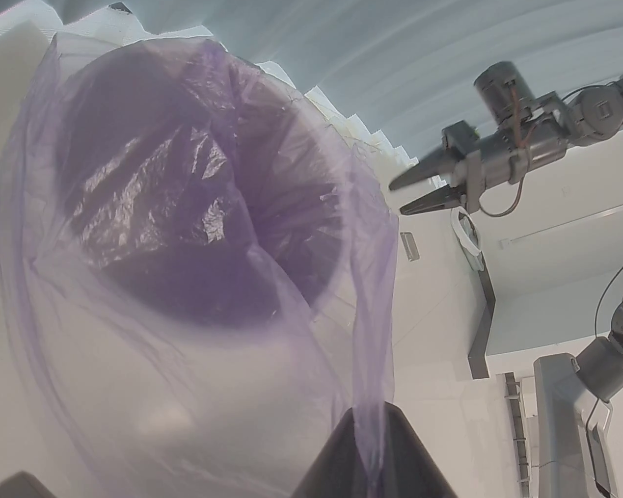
Q1. What is the depth value of pixel (549, 311) (cm)?
A1. 110.7 cm

Q2. What is the depth value of pixel (295, 56) (cm)?
A2. 59.8 cm

Q3. What is the depth value of pixel (488, 316) (cm)?
A3. 150.3 cm

Q4. What is the depth value of pixel (593, 235) (cm)?
A4. 115.5 cm

